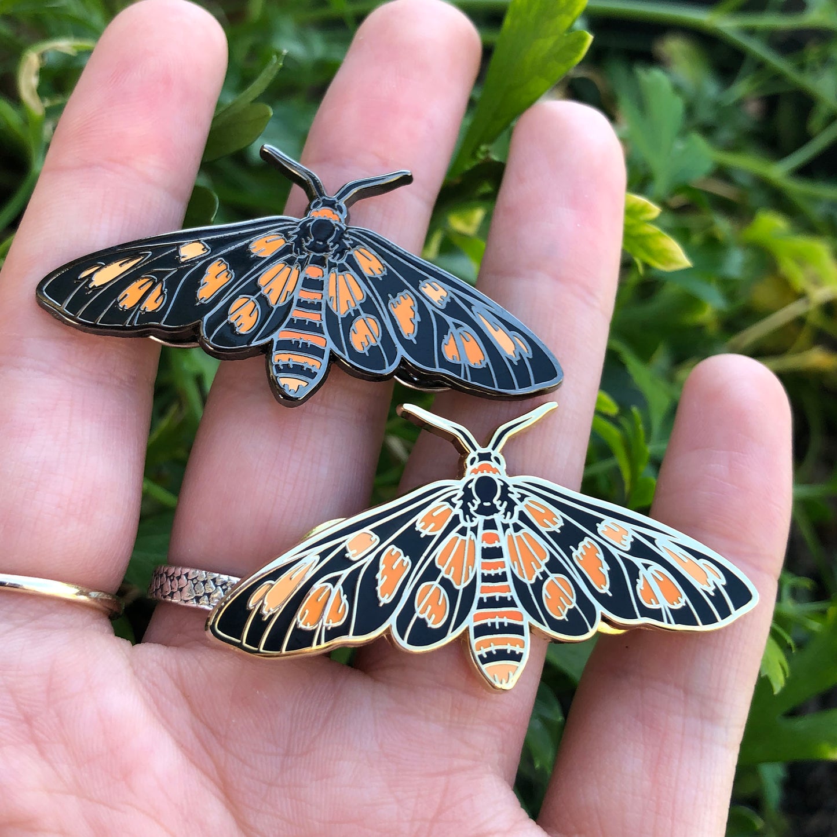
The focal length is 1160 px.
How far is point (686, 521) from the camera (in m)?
0.134
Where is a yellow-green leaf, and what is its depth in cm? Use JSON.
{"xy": [650, 237], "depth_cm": 15.0}
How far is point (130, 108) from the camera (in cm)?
13.8
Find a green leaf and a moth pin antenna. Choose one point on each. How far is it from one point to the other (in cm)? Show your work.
Green leaf: pixel (663, 131), depth ≈ 16.3 cm
Moth pin antenna: pixel (439, 427), depth ≈ 13.1 cm
Difference across the image ≈ 5.2 cm
Depth difference = 16.3 − 13.1 = 3.2 cm
Distance = √(difference across the image² + depth difference²) = √(5.2² + 3.2²) = 6.1 cm
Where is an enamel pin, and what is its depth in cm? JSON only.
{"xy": [468, 569], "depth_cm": 12.7}
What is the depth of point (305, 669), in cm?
12.7
